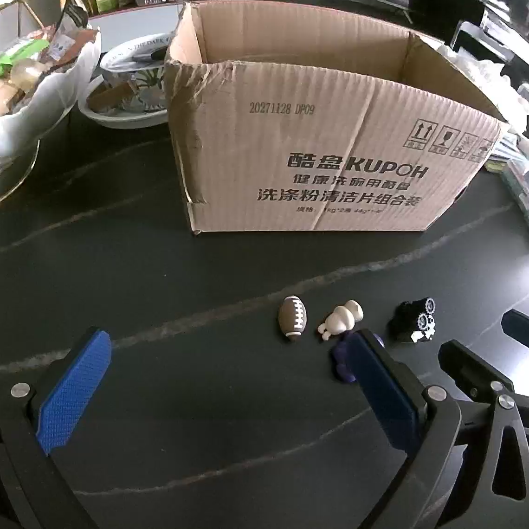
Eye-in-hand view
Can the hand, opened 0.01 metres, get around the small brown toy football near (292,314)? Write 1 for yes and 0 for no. 0
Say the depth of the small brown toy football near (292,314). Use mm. 191 millimetres.
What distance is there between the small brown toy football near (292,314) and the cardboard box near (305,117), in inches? 5.0 inches.
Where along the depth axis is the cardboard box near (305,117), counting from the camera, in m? 0.134 metres.
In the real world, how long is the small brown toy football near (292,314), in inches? 1.2 inches.
